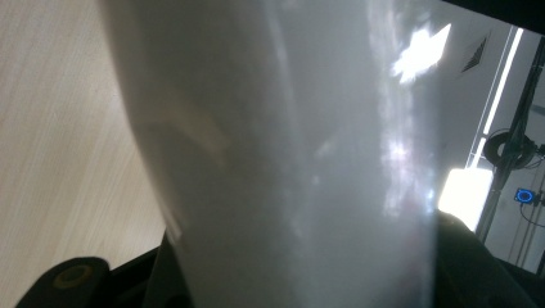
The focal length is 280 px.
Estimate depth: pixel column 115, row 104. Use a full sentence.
Pixel column 115, row 104 appears at a camera distance of 25.0cm.
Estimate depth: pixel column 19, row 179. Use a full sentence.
Pixel column 19, row 179 appears at a camera distance of 18.2cm.
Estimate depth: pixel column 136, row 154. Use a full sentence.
Pixel column 136, row 154 appears at a camera distance of 32.5cm.
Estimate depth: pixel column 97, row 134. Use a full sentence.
Pixel column 97, row 134 appears at a camera distance of 24.2cm.
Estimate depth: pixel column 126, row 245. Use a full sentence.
Pixel column 126, row 245 appears at a camera distance of 39.3cm.
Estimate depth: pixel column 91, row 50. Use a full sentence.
Pixel column 91, row 50 appears at a camera distance of 20.1cm.
